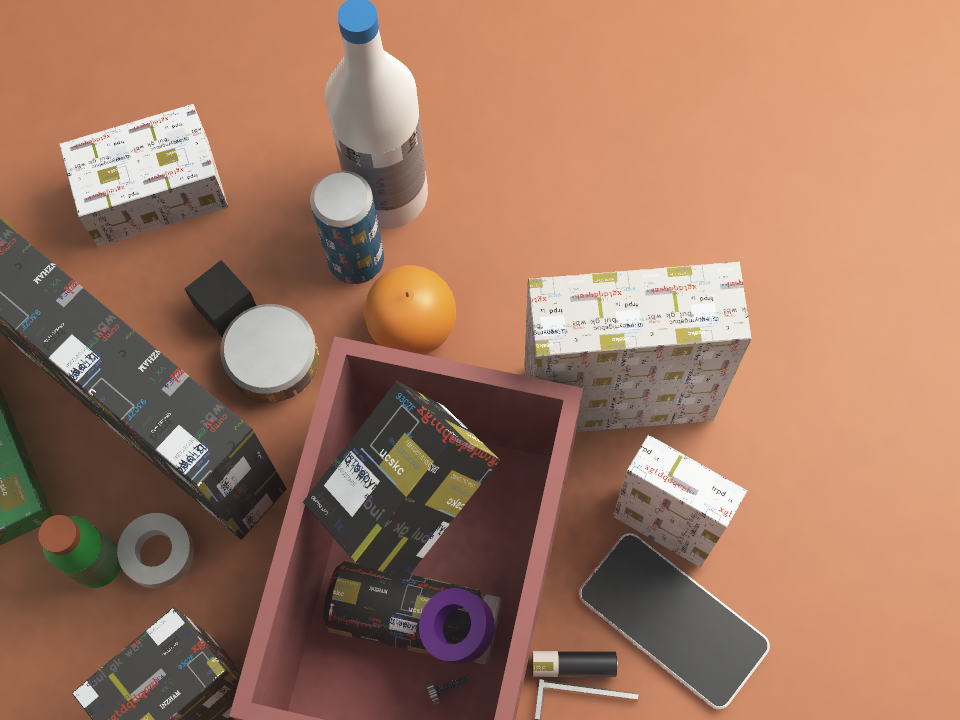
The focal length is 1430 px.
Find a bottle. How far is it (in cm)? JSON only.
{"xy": [377, 118], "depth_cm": 116.3}
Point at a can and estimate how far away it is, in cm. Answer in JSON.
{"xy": [348, 226], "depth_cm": 120.8}
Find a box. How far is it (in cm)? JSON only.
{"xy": [400, 482], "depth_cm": 104.2}
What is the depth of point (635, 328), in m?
1.085
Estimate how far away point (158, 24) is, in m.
1.427
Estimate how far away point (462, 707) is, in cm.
119.7
